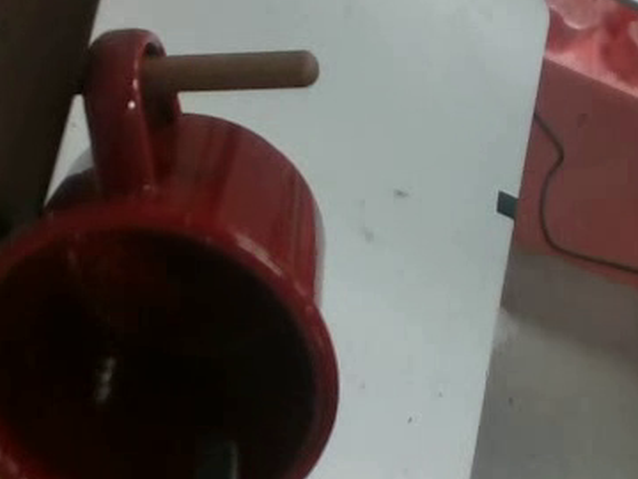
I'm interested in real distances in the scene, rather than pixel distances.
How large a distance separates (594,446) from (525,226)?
29.0 centimetres

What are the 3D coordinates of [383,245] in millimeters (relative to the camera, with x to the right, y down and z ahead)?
(38, 4, 636)

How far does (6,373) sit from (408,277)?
36.0 centimetres

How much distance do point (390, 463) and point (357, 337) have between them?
0.240ft

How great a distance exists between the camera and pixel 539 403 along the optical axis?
4.348 feet

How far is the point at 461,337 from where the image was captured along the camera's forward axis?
62.1cm

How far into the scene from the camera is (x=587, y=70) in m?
1.17

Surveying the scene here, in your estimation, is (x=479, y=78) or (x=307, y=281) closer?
(x=307, y=281)

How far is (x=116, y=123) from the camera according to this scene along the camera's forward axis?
0.26 metres

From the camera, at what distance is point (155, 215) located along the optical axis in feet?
0.84

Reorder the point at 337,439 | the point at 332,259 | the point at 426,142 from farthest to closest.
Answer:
the point at 426,142 → the point at 332,259 → the point at 337,439

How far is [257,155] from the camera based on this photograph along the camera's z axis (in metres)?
0.30

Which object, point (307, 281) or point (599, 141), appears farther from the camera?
point (599, 141)

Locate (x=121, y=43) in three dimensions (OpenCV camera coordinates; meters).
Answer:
(-0.049, -0.048, 0.265)

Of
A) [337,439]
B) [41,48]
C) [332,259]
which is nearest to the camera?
[41,48]

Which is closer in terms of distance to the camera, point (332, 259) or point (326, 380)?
point (326, 380)

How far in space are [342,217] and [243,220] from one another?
372mm

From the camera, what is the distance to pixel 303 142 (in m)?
0.65

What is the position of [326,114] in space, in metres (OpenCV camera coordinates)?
(0.005, -0.078, 0.672)

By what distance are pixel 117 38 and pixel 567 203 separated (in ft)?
3.72

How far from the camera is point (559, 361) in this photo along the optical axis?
4.490ft

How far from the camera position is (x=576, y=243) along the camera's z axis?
1.41 m

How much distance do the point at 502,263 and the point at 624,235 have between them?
0.77 meters
